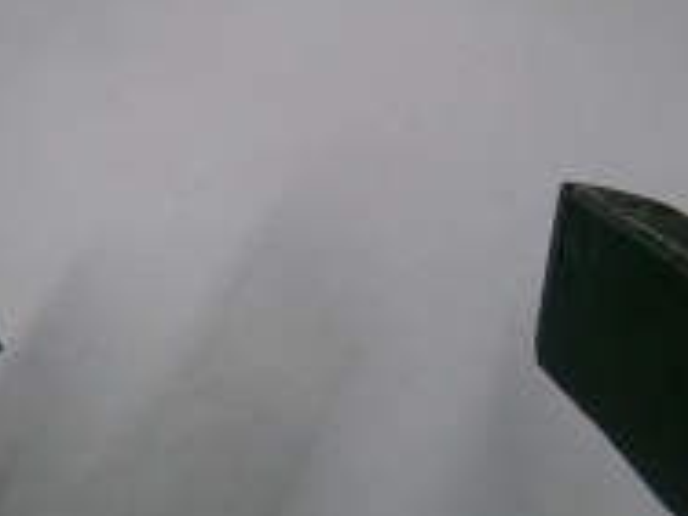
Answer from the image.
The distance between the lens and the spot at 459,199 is 16cm.
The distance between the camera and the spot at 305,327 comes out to 14cm.
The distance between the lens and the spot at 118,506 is 12cm.
